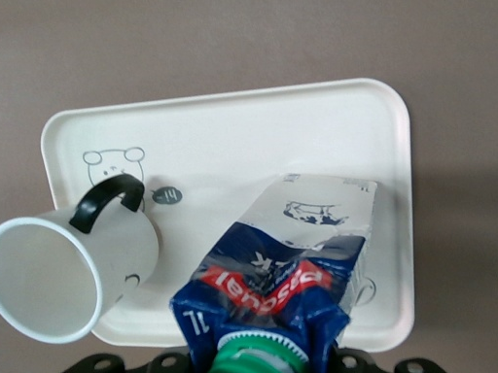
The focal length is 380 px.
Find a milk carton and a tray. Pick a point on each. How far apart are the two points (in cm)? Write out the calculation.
Milk carton: pixel (278, 263), depth ≈ 14.4 cm
Tray: pixel (307, 117), depth ≈ 28.5 cm
Offset across the image ≈ 8.7 cm
Depth offset = 28.5 - 14.4 = 14.1 cm
Straight-line distance = √(offset across the image² + depth offset²) = √(8.7² + 14.1²) = 16.6 cm
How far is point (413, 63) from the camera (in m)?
0.268
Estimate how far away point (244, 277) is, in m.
0.133
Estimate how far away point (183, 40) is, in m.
0.290
